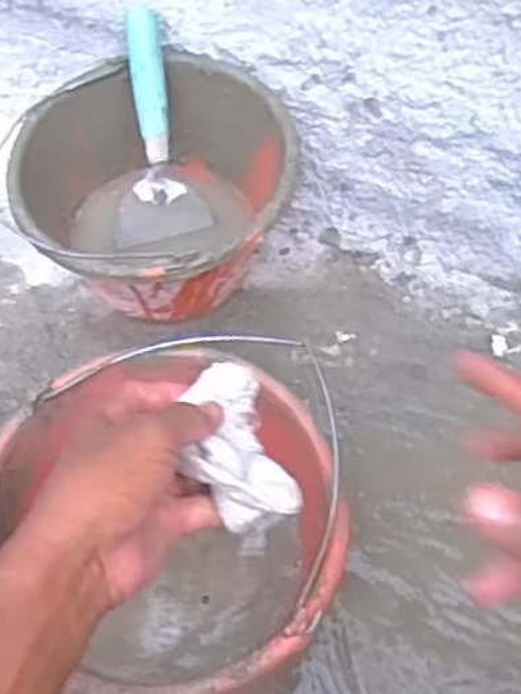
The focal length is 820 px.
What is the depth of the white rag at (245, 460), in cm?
45.7
